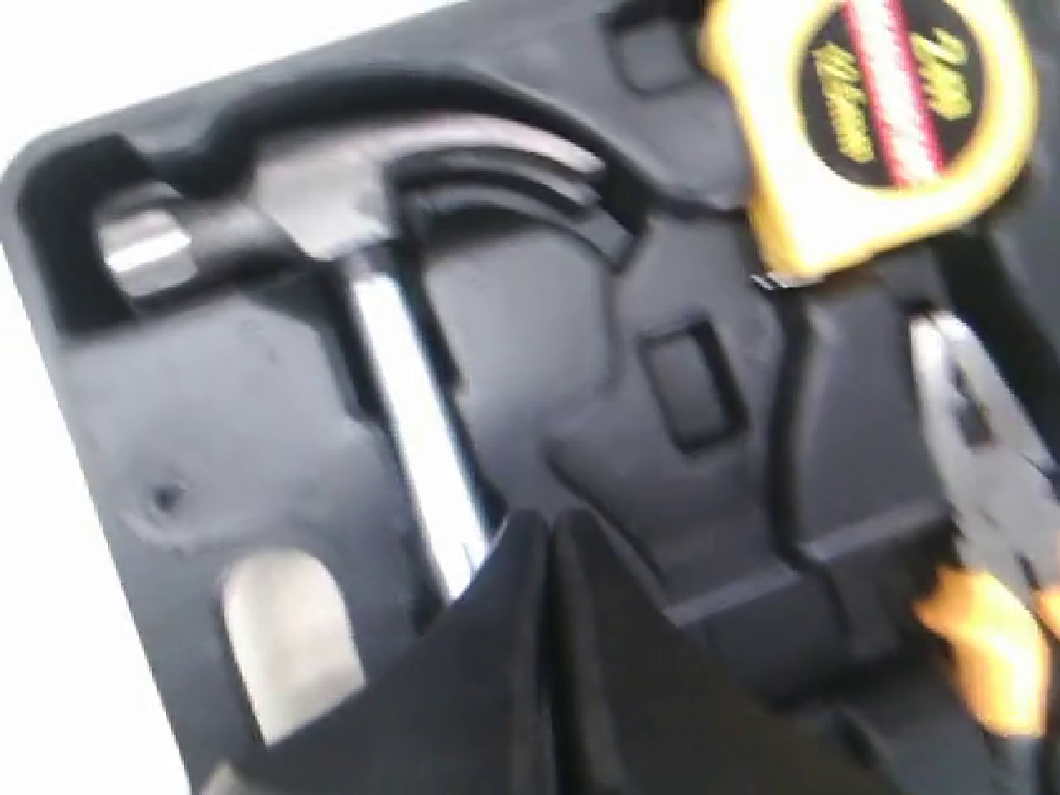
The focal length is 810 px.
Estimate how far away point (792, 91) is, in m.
0.170
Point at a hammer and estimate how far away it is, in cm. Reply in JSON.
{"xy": [318, 202], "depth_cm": 17.1}
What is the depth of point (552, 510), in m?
0.177
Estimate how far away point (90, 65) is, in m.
0.188
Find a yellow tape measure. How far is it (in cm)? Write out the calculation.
Position in the image: (888, 111)
Edges: (749, 144), (1030, 62)
Apparent size = sqrt((1030 - 749)^2 + (144 - 62)^2) = 293 px
Real size ≈ 6.0 cm
Depth = focal length * real size / apparent size = 810 * 6.0 / 293 = 16.6 cm
